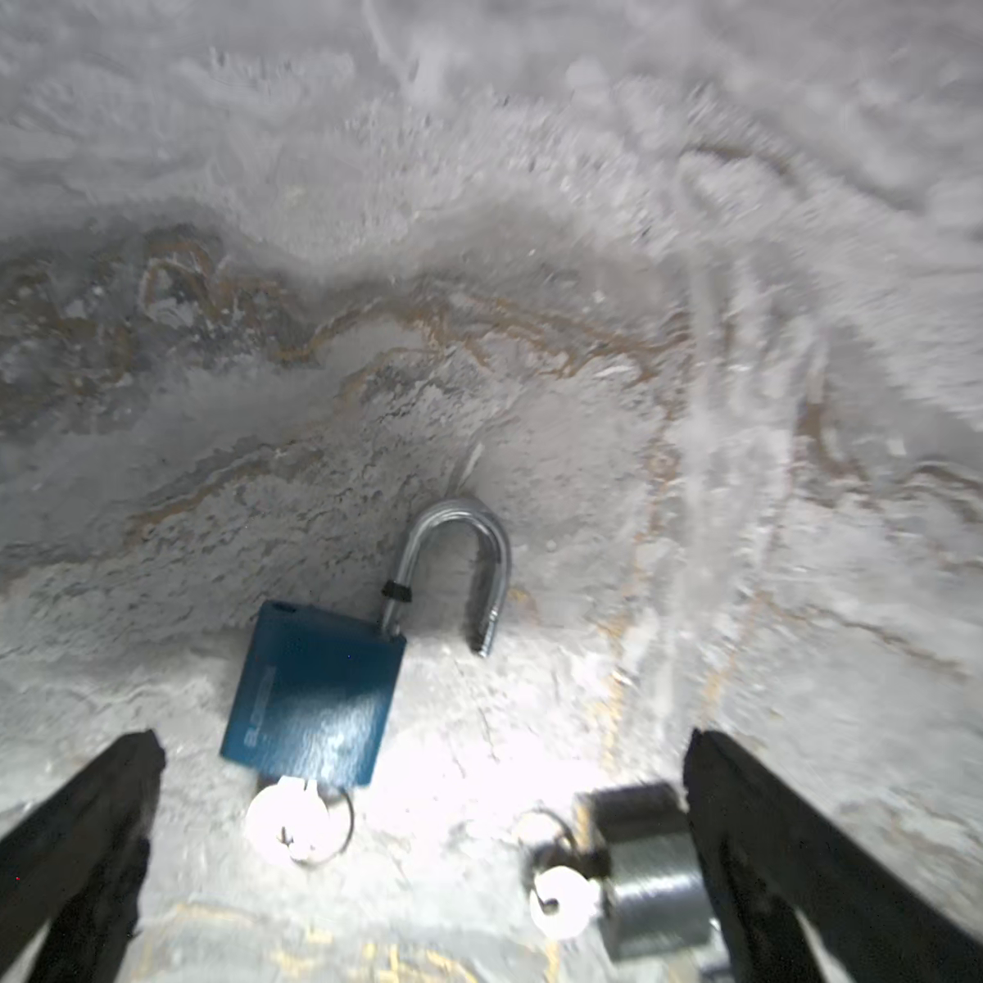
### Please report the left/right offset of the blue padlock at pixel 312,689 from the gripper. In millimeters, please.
left by 26 millimeters

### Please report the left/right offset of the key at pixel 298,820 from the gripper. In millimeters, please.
left by 32 millimeters

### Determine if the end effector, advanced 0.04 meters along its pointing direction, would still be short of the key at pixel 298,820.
no

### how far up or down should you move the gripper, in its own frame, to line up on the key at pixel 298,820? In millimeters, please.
down by 53 millimeters

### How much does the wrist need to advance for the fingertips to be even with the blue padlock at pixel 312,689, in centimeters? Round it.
3 centimeters

